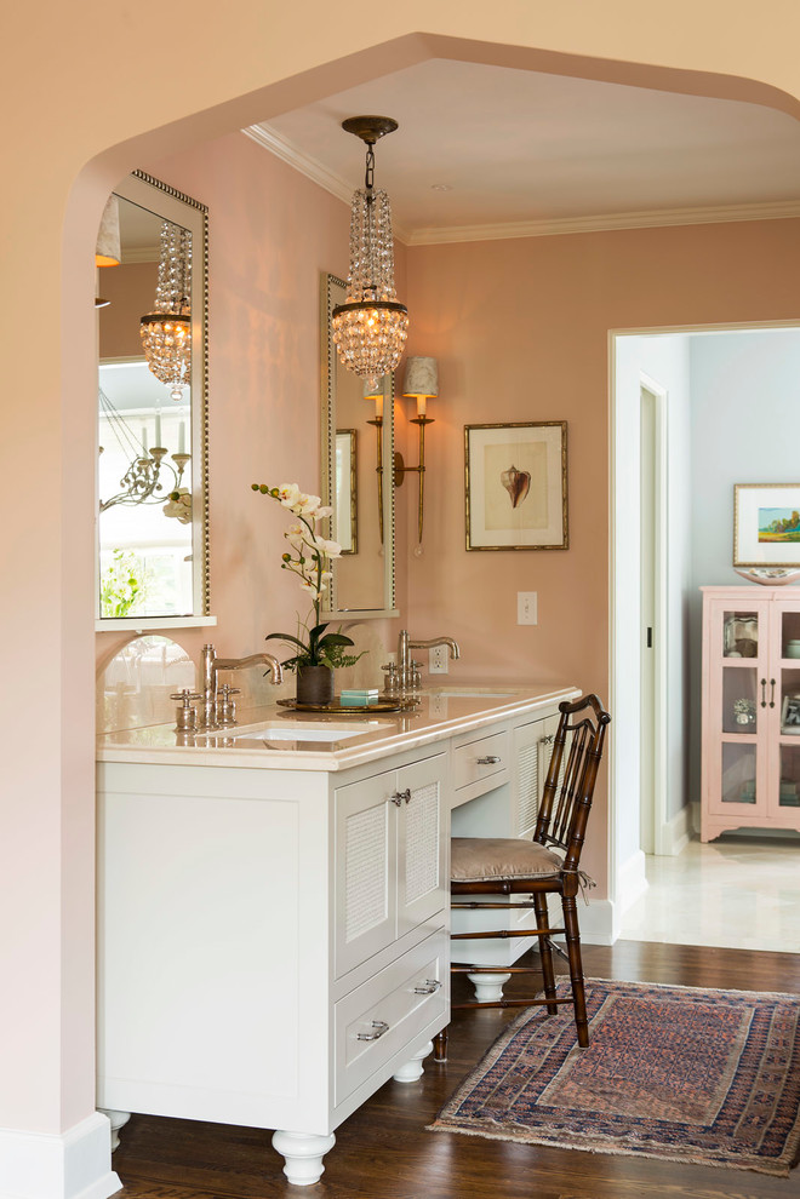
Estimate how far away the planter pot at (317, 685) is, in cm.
351.4
